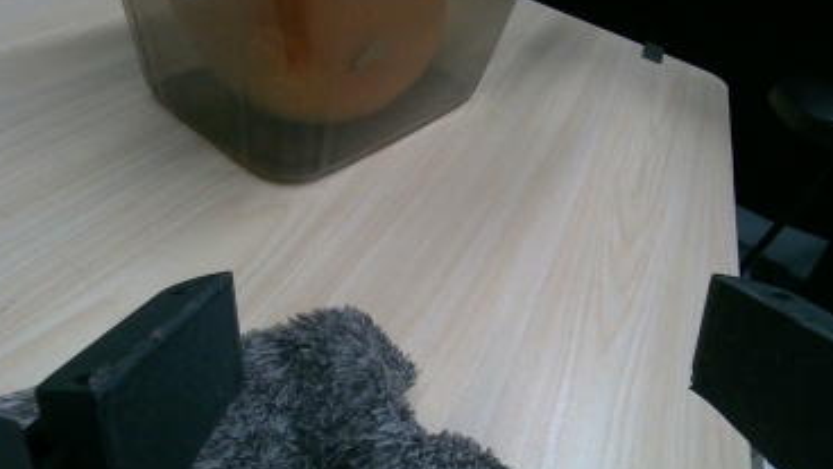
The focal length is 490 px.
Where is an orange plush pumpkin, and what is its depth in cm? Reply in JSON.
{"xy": [318, 48], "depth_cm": 20.2}
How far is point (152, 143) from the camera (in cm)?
25.2
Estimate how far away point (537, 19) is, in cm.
50.9
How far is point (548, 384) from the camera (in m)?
0.21
